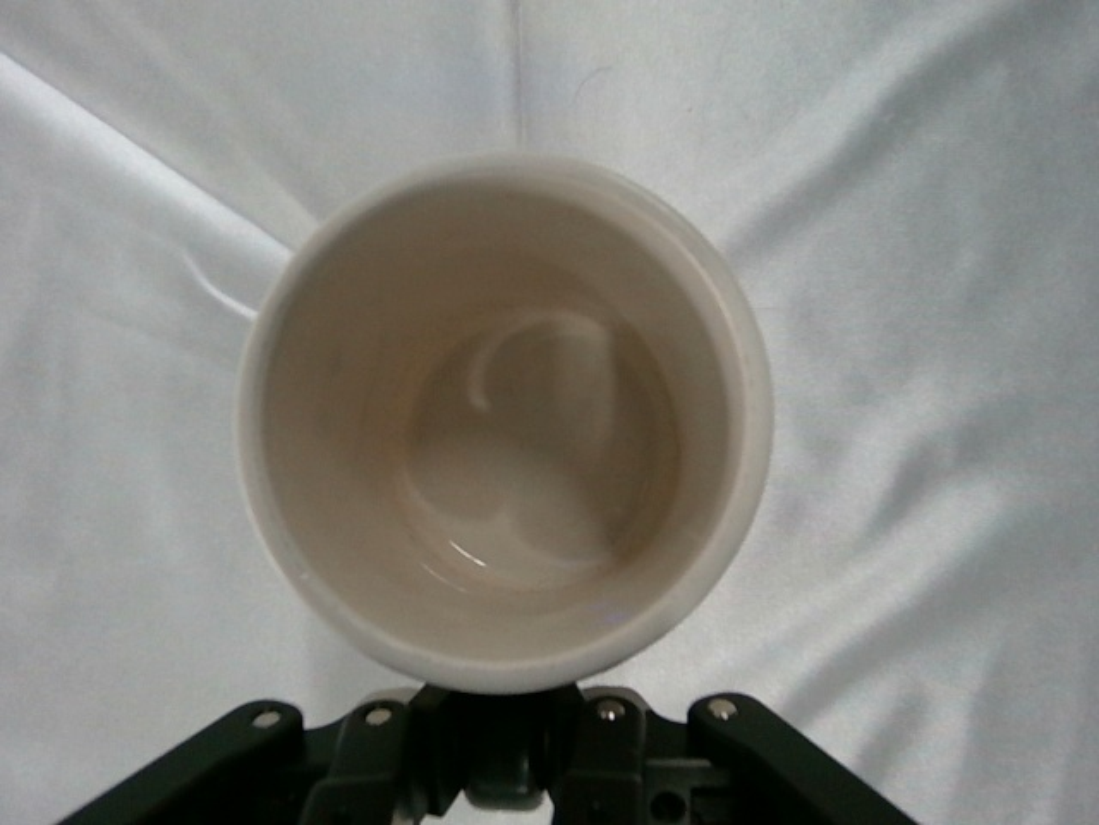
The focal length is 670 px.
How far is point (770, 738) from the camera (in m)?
0.106
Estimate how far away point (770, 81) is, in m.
0.241
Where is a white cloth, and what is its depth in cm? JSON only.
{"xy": [886, 162], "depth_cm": 23.6}
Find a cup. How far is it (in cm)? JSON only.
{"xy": [505, 403], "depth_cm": 19.8}
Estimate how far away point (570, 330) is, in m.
0.197
